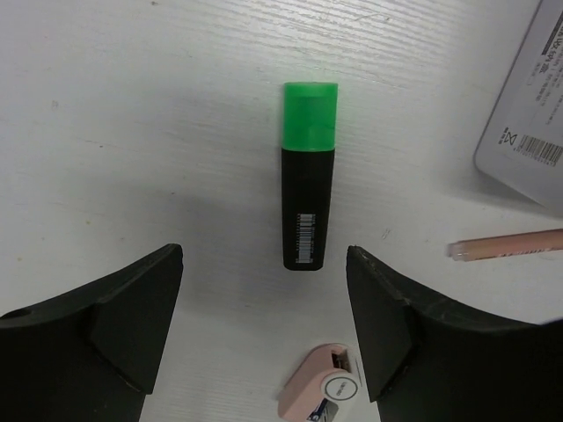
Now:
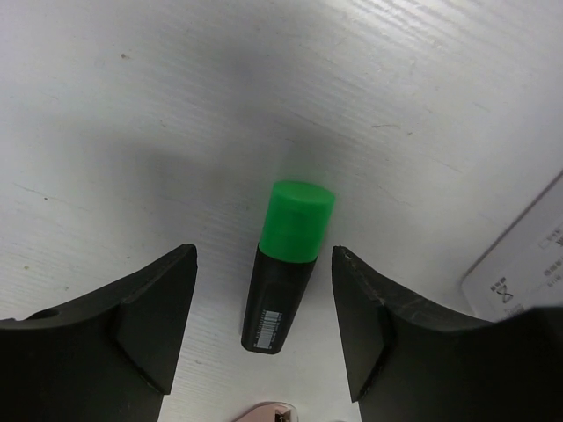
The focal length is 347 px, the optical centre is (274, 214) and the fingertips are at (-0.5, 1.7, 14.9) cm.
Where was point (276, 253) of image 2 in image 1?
[298, 146]
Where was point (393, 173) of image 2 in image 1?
[384, 60]
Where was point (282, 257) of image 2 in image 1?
[304, 148]
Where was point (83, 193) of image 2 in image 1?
[131, 135]
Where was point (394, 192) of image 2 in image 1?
[389, 77]
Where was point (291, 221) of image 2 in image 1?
[305, 110]
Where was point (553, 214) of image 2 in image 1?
[532, 56]
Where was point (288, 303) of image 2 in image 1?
[320, 198]
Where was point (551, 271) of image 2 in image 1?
[540, 95]
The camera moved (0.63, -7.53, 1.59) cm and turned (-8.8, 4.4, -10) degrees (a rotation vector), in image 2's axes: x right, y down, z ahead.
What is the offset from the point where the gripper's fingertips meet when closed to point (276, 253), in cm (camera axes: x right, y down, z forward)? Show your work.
Match in image 1: (298, 146)
Lens distortion: small
Corrected for the turn = (298, 146) rotated by (8.8, -4.4, 10) degrees = (288, 92)
Shift in y = 92 − 253 = -161 px
Pixels from centre = 92 − 214 = -122 px
Depth = (focal length × move down − pixels from centre × move ahead) / shift = (347 × (-7.53) − (-122) × 1.59) / (-161) = (-2612.91 − (-193.98)) / (-161) = -2418.93 / (-161) = 15.0 cm
Right of the camera = (x − centre x) × depth / focal length = (276 − 274) × 15.0 / 347 = 0.1 cm
Down from the camera = (y − centre y) × depth / focal length = (253 − 214) × 15.0 / 347 = 1.7 cm
Offset = (right, down, depth) − fingertips = (0.1, 1.7, 15.0) − (-0.5, 1.7, 14.9) = (0.6, 0.0, 0.1) cm
Would closing now pinch that exact spot? yes
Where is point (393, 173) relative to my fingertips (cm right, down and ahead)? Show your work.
Match in image 1: (384, 60)
Lens distortion: small
Corrected for the turn = (384, 60) rotated by (8.8, -4.4, 10) degrees = (394, 17)
Shift in y = 17 − 173 = -156 px
Pixels from centre = 17 − 214 = -197 px
Depth = (focal length × move down − pixels from centre × move ahead) / shift = (347 × (-7.53) − (-197) × 1.59) / (-156) = (-2612.91 − (-313.23)) / (-156) = -2299.68 / (-156) = 14.7 cm
Right of the camera = (x − centre x) × depth / focal length = (393 − 274) × 14.7 / 347 = 5.0 cm
Down from the camera = (y − centre y) × depth / focal length = (173 − 214) × 14.7 / 347 = -1.7 cm
Offset = (right, down, depth) − fingertips = (5.0, -1.7, 14.7) − (-0.5, 1.7, 14.9) = (5.5, -3.4, -0.2) cm
Would closing now pinch that exact spot? no
